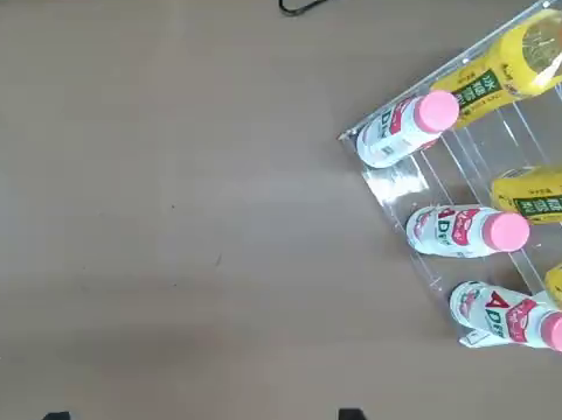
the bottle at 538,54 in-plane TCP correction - 25.4cm to the right; 19.3cm up.
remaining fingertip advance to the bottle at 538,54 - 23.3cm.
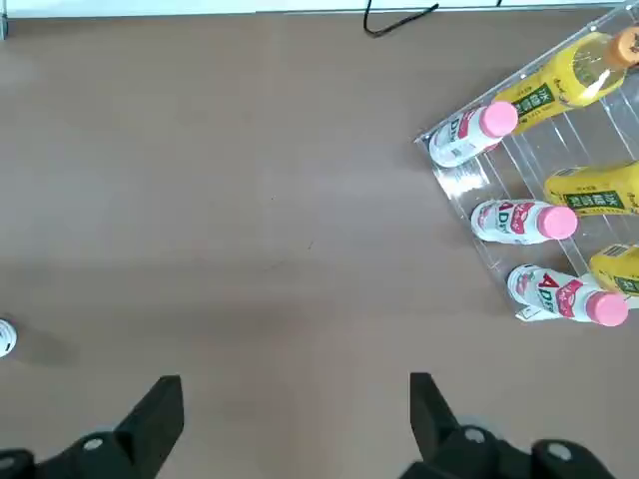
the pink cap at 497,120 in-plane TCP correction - 20.9cm to the right; 15.9cm up.
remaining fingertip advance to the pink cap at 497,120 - 30.3cm.
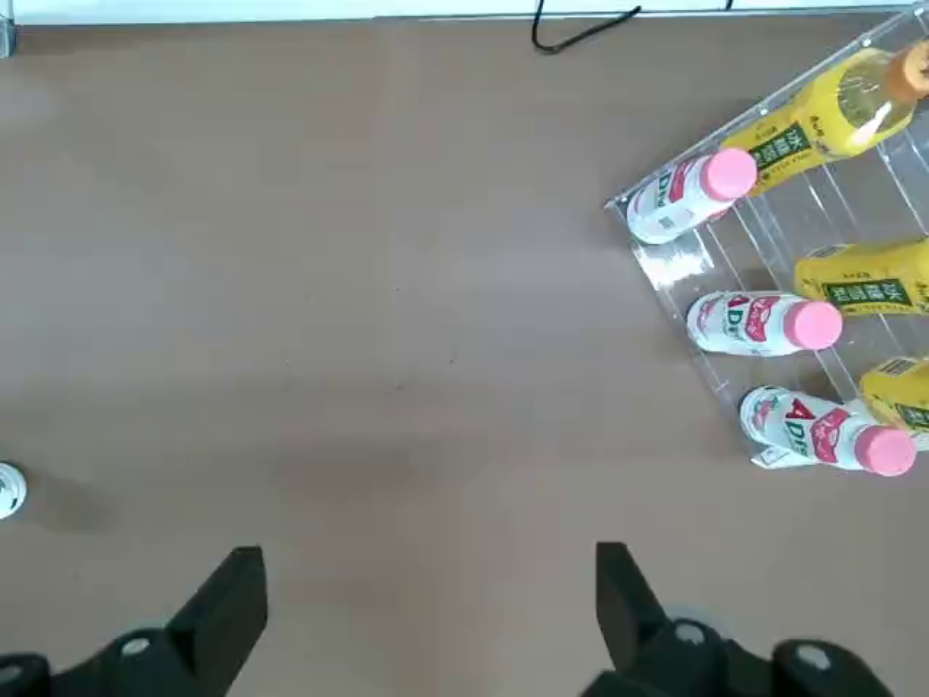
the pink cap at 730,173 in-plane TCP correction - 21.4cm to the right; 16.0cm up.
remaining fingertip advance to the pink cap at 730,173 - 30.2cm.
